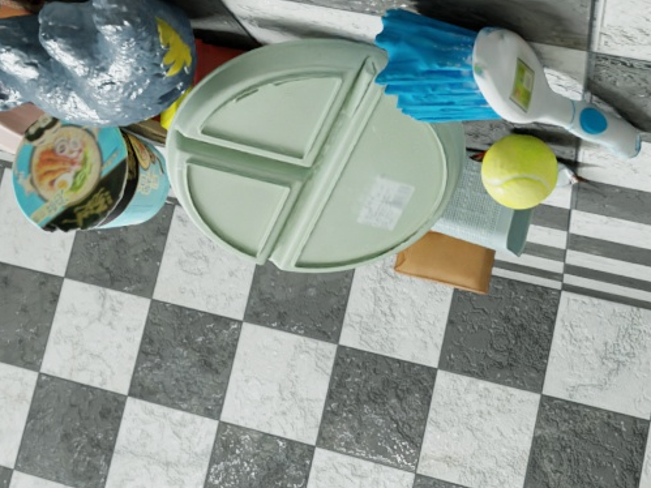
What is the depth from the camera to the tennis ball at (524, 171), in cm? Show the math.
Edges: (480, 171), (559, 171)
True size parallel to the image plane ≈ 6.8 cm
Apparent size = 559 - 480 = 79 px
Focal length ≈ 1200 px
Distance from the camera = focal length × true size / apparent size = 1200 × 6.8 / 79 = 103.3 cm
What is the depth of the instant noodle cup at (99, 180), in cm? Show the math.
Edges: (10, 175), (168, 175)
True size parallel to the image plane ≈ 13.9 cm
Apparent size = 168 - 10 = 158 px
Distance from the camera = focal length × true size / apparent size = 1200 × 13.9 / 158 = 105.6 cm
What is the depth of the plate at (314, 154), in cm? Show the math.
Edges: (165, 154), (466, 154)
True size parallel to the image plane ≈ 22.7 cm
Apparent size = 466 - 165 = 301 px
Distance from the camera = focal length × true size / apparent size = 1200 × 22.7 / 301 = 90.5 cm
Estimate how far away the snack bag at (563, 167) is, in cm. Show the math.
Edges: (472, 151), (582, 181)
True size parallel to the image plane ≈ 10.7 cm
Apparent size = √((582 - 472)² + (181 - 151)²) = 114 px
Distance from the camera = focal length × true size / apparent size = 1200 × 10.7 / 114 = 112.6 cm
